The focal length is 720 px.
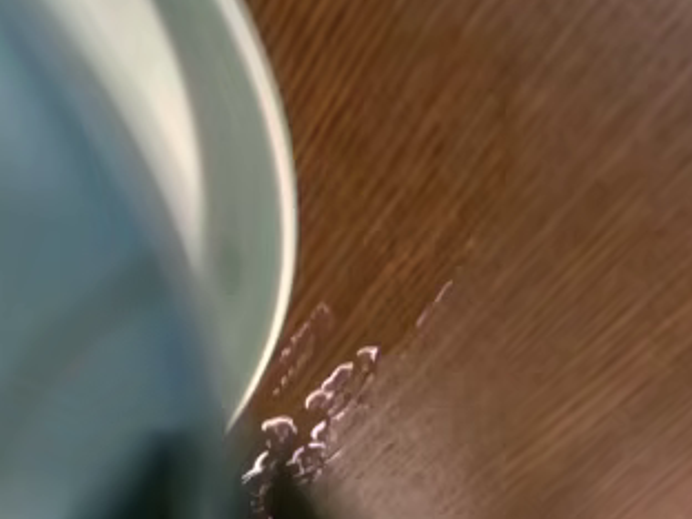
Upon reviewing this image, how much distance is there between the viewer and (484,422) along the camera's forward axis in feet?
0.609

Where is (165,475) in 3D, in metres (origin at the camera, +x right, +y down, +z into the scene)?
(-0.020, 0.024, 0.078)

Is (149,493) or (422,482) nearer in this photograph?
(149,493)

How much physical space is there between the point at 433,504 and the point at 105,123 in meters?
0.135

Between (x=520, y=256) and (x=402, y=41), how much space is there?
0.054 m

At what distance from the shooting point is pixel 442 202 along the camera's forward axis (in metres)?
0.149

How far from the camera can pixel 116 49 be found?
121 millimetres

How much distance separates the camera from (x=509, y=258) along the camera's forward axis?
15.8 centimetres

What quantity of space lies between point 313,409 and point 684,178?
9.4 centimetres

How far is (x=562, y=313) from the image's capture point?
16.7 centimetres

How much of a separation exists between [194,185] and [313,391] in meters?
0.065

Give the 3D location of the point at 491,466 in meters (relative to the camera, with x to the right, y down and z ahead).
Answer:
(0.035, 0.052, 0.195)

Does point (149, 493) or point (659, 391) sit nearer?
point (149, 493)

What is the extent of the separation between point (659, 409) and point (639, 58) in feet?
0.288

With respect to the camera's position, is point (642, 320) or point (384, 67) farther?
point (642, 320)

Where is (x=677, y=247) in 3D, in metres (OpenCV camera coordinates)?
(0.065, -0.003, 0.159)

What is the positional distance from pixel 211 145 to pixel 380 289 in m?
0.051

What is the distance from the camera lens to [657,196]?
0.152 meters

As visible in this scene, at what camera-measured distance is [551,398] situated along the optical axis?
0.181 meters

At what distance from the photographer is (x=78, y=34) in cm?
11.9

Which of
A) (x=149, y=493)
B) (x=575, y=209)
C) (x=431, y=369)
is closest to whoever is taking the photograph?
(x=149, y=493)

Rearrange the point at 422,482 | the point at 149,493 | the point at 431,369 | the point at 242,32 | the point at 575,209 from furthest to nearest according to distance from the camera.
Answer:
the point at 422,482, the point at 431,369, the point at 575,209, the point at 242,32, the point at 149,493

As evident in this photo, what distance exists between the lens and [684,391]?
0.596 ft
